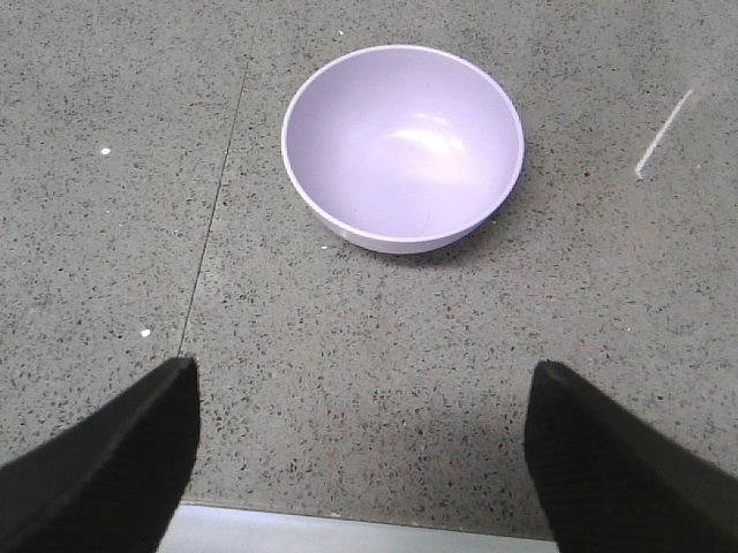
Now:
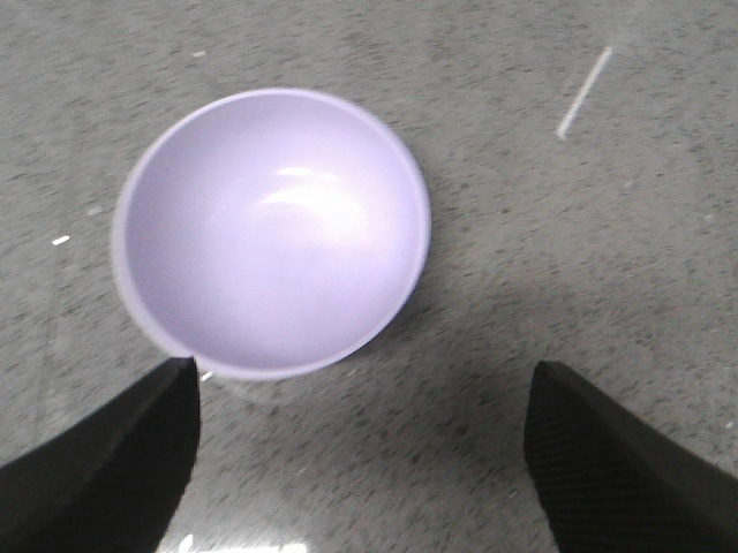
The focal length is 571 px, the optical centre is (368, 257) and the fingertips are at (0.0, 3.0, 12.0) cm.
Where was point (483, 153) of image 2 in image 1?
[570, 128]
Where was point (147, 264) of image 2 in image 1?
[299, 159]
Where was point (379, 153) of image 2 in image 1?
[497, 110]
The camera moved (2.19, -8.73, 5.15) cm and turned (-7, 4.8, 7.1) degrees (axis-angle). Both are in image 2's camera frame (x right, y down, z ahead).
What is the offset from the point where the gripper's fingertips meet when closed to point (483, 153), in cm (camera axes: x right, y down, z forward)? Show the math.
In image 1: (570, 128)
Lens distortion: small
Without the rotation = (570, 128) rotated by (7, -4.8, -7.1) degrees = (502, 35)
Shift in y = 35 - 153 = -118 px
Pixels from centre = 35 - 257 = -222 px
Depth = (focal length * move down - pixels from centre * move ahead) / shift = (571 * (-8.73) - (-222) * 5.15) / (-118) = (-4984.83 - (-1143.3)) / (-118) = -3841.53 / (-118) = 32.6 cm
Right of the camera = (x - centre x) * depth / focal length = (483 - 368) * 32.6 / 571 = 6.6 cm
Down from the camera = (y - centre y) * depth / focal length = (153 - 257) * 32.6 / 571 = -5.9 cm
Offset = (right, down, depth) - fingertips = (6.6, -5.9, 32.6) - (0.0, 3.0, 12.0) = (6.6, -8.9, 20.6) cm
Between the fingers? no
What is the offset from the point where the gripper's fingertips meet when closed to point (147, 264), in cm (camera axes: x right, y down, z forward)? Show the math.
In image 1: (299, 159)
Lens distortion: small
Without the rotation = (299, 159) rotated by (7, -4.8, -7.1) degrees = (231, 96)
Shift in y = 96 - 264 = -168 px
Pixels from centre = 96 - 257 = -161 px
Depth = (focal length * move down - pixels from centre * move ahead) / shift = (571 * (-8.73) - (-161) * 5.15) / (-168) = (-4984.83 - (-829.15)) / (-168) = -4155.68 / (-168) = 24.7 cm
Right of the camera = (x - centre x) * depth / focal length = (147 - 368) * 24.7 / 571 = -9.6 cm
Down from the camera = (y - centre y) * depth / focal length = (264 - 257) * 24.7 / 571 = 0.3 cm
Offset = (right, down, depth) - fingertips = (-9.6, 0.3, 24.7) - (0.0, 3.0, 12.0) = (-9.6, -2.7, 12.7) cm
Between the fingers? no
